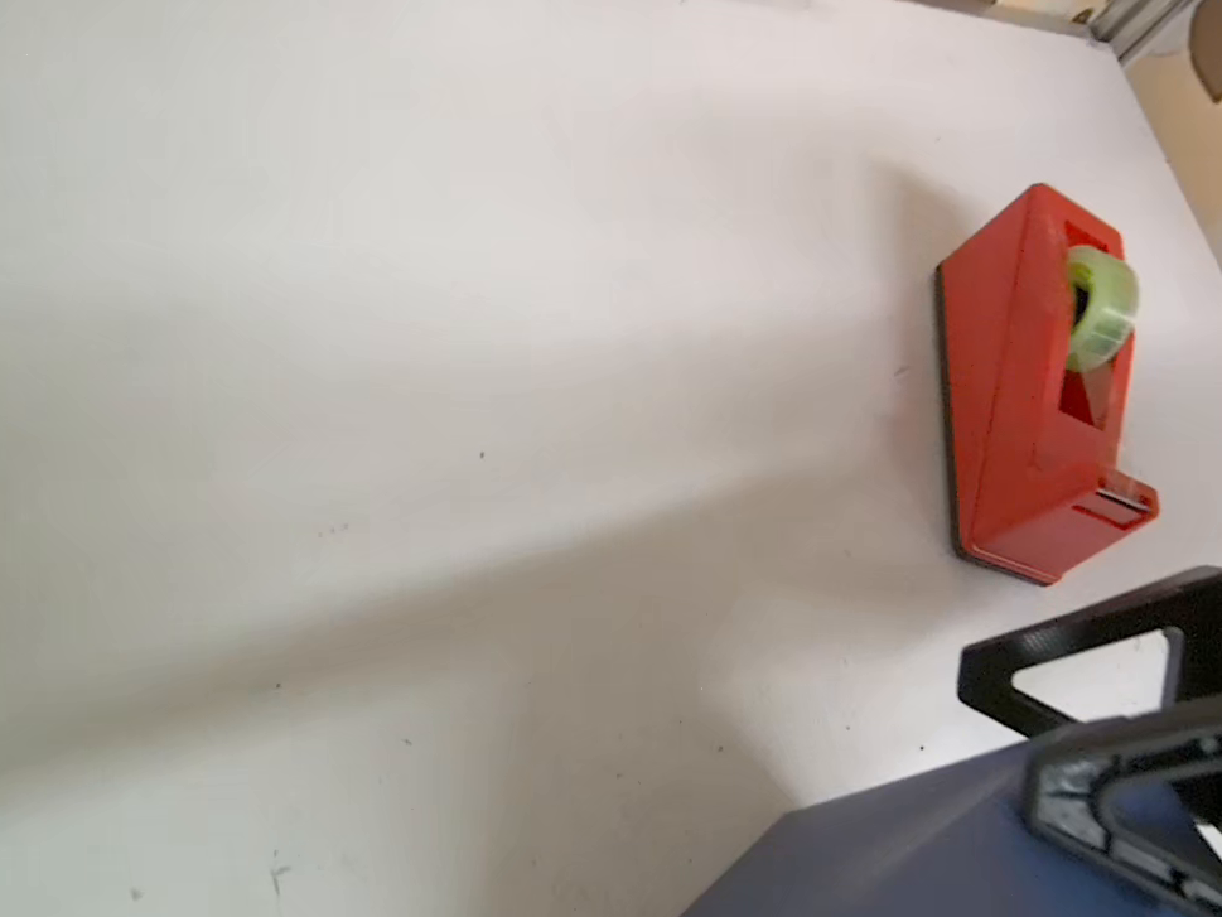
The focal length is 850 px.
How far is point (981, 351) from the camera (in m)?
0.381
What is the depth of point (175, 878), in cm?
19.7
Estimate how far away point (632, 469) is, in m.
0.299
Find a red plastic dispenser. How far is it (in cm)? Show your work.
Position in the image: (1051, 385)
Endpoints: (941, 391), (1130, 378)
Apparent span = sqrt((1130 - 941)^2 + (391 - 378)^2) = 189 px
Real span ≈ 8.0 cm
Depth = focal length * real span / apparent span = 850 * 8.0 / 189 = 36.0 cm
